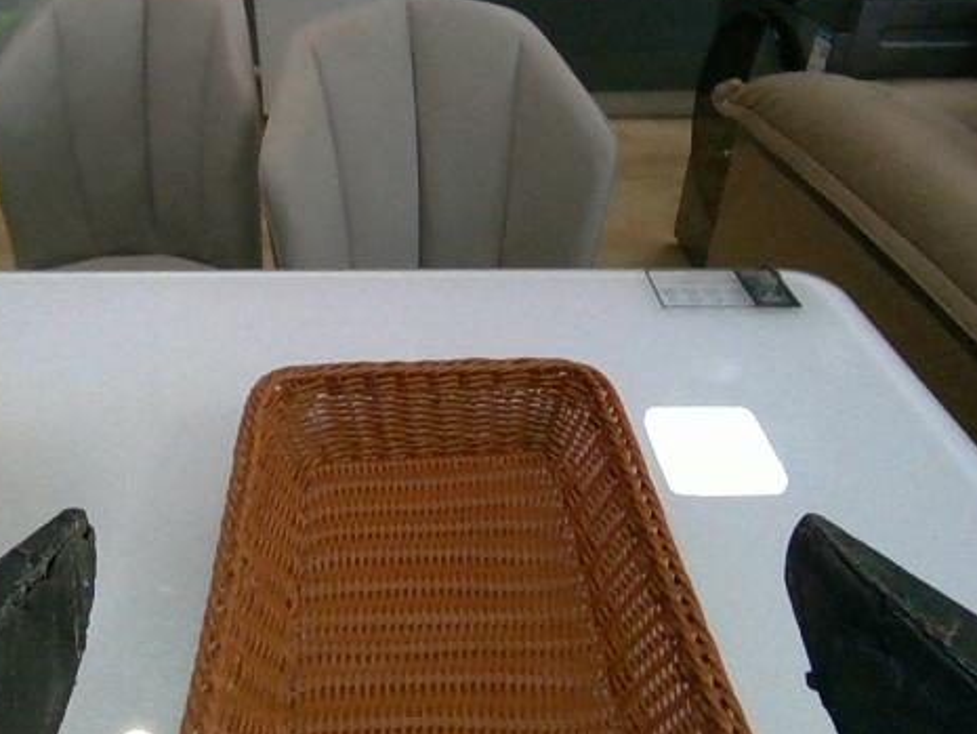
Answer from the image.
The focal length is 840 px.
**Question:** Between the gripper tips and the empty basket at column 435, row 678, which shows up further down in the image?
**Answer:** the empty basket at column 435, row 678

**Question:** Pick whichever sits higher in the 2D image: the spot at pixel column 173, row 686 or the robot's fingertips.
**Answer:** the robot's fingertips

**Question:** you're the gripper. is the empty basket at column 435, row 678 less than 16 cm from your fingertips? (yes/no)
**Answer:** no

